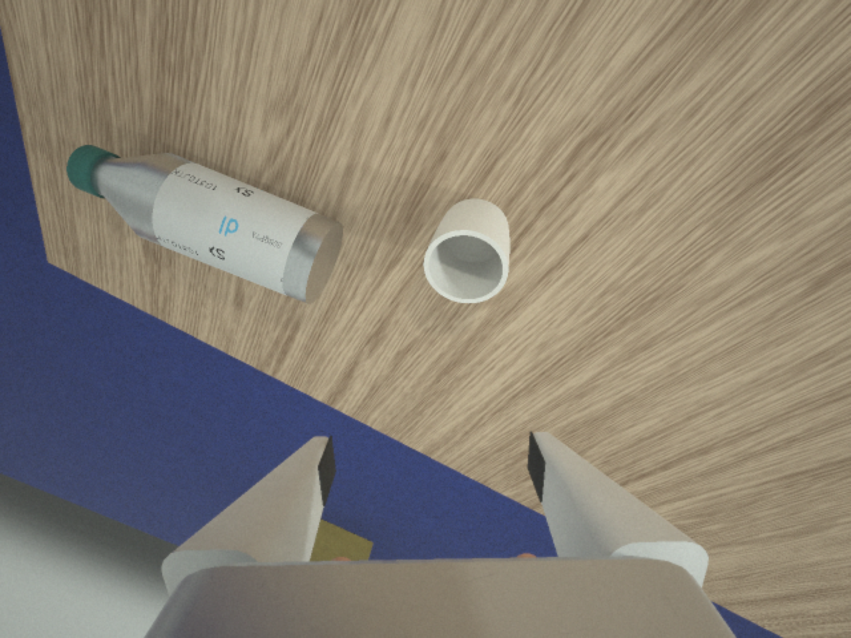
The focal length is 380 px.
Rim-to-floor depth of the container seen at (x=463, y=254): 4.0 centimetres
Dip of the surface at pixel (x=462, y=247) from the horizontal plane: 0 deg
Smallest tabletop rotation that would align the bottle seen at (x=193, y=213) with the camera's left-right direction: 19 deg
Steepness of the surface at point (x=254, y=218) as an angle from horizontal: 58 deg
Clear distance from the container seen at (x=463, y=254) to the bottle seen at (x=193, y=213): 6.2 centimetres
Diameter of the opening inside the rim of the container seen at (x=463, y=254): 4.2 centimetres
